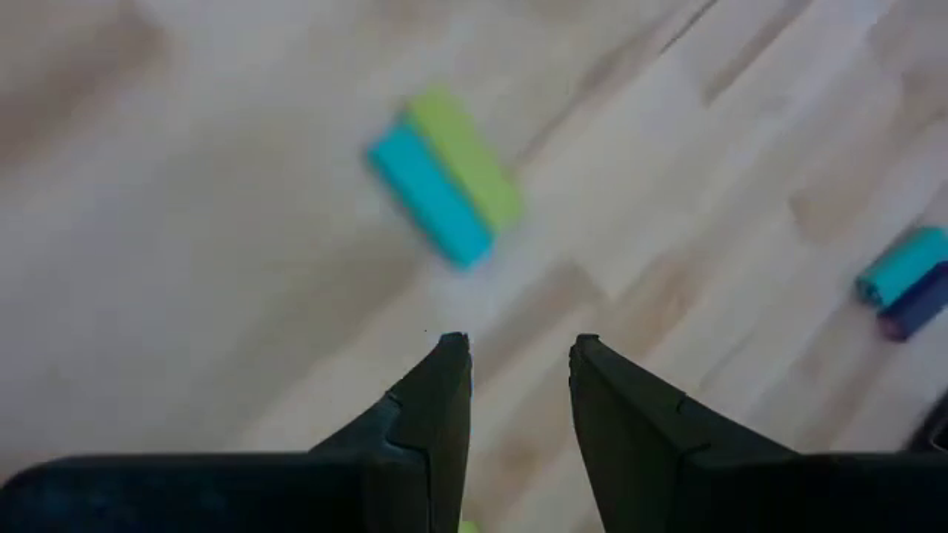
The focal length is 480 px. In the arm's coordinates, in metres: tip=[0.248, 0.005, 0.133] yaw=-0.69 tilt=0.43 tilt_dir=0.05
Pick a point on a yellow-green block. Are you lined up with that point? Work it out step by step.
Yellow-green block: pixel (439, 117)
Going straight down, the gripper lands at: (408, 292)
Gap right in the picture ≈ 0.013 m
Gap up in the picture ≈ 0.085 m
Picture right, in the arm's axes = (cos(yaw), sin(yaw)) = (cos(-0.69), sin(-0.69)) = (0.771, -0.637)
Picture up, in the arm's axes = (-sin(yaw), cos(yaw)) = (0.637, 0.771)
Move = gap right · picture right + gap up · picture up = 0.013 · (0.771, -0.637) + 0.085 · (0.637, 0.771) = (0.064, 0.057) m
Target = tip + move = (0.248, 0.005) + (0.064, 0.057) = (0.312, 0.062) m
Length of the move = √(0.064² + 0.057²) = 0.086 m
Lined up (within 0.02 m)? 0.086 ≥ 0.02, so no
